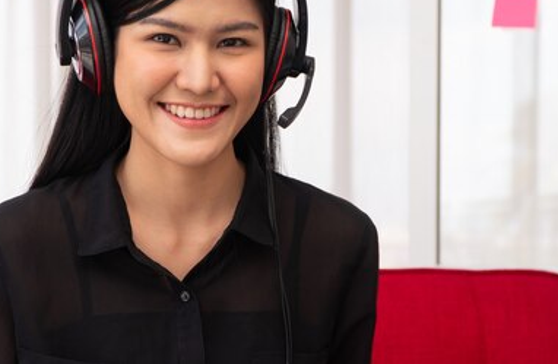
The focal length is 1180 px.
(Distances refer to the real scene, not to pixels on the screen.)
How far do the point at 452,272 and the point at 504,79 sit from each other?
0.85 metres

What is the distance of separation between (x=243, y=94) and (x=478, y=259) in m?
1.30

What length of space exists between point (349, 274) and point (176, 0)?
0.40m

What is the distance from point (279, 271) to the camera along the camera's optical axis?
3.89ft

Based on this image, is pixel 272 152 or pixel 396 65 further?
pixel 396 65

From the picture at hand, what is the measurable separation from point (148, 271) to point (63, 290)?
90 mm

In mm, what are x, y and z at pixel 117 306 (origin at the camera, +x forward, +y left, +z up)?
(1213, 165, -127)

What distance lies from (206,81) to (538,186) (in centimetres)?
136

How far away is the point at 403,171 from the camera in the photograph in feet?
8.36

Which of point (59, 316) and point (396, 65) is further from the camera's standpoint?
point (396, 65)

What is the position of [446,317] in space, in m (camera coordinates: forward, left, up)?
(1.50, -0.21, -0.17)

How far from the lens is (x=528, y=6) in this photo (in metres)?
2.29

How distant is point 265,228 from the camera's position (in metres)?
1.26

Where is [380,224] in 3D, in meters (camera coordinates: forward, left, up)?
(2.54, -0.22, -0.09)

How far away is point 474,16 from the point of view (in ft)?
7.60

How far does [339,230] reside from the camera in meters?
1.32

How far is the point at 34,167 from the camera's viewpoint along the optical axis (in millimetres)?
2621

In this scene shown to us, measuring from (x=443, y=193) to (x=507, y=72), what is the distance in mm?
270

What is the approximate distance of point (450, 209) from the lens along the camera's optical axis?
231cm

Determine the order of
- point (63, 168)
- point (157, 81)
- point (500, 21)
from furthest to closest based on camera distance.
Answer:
point (500, 21)
point (63, 168)
point (157, 81)

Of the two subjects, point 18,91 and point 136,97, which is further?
point 18,91

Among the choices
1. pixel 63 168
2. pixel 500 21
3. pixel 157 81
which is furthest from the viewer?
pixel 500 21

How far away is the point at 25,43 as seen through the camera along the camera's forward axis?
2.61 m
